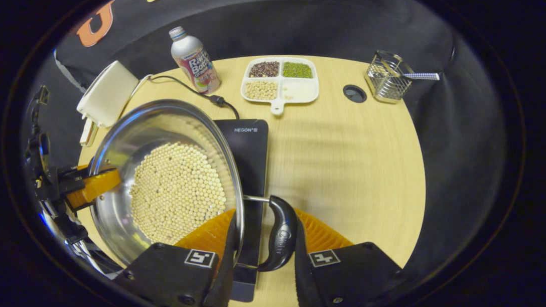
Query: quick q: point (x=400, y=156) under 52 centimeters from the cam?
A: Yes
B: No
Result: A
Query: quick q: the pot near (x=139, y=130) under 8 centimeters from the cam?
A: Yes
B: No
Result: B
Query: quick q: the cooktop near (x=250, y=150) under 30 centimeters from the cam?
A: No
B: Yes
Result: B
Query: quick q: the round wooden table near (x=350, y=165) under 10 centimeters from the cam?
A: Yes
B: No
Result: B
